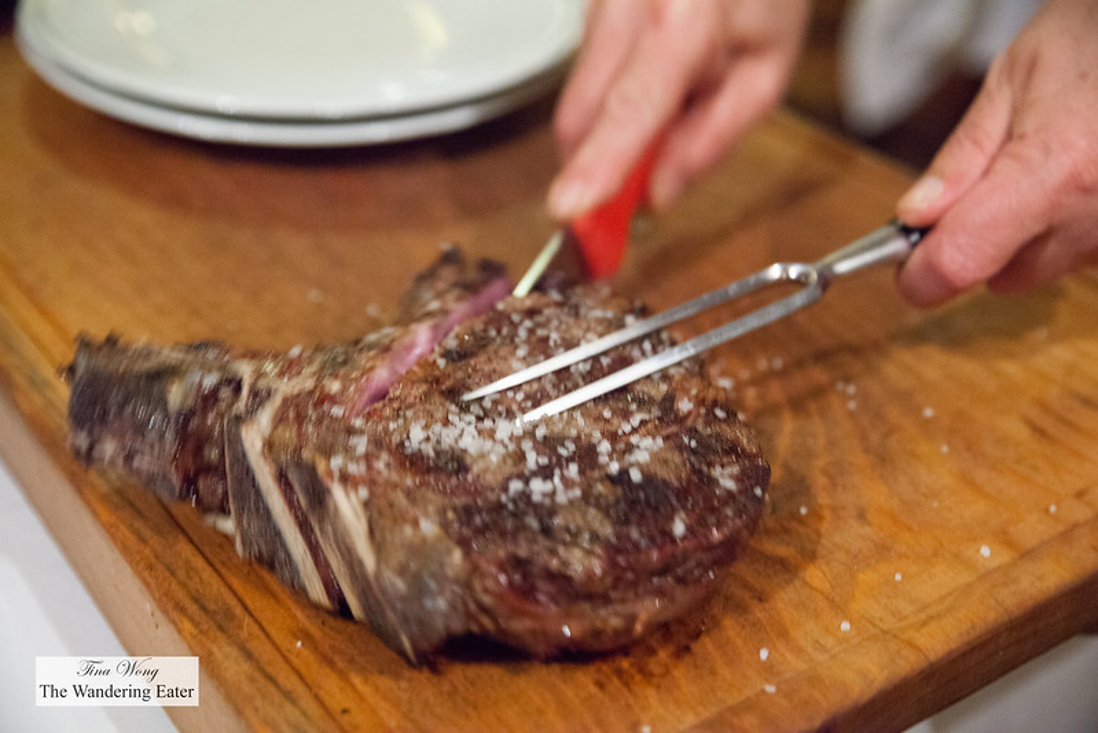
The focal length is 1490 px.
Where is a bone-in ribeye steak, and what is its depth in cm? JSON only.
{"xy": [447, 465], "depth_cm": 52.8}
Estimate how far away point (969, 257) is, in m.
0.633
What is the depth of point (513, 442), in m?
0.540
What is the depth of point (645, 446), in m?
0.544
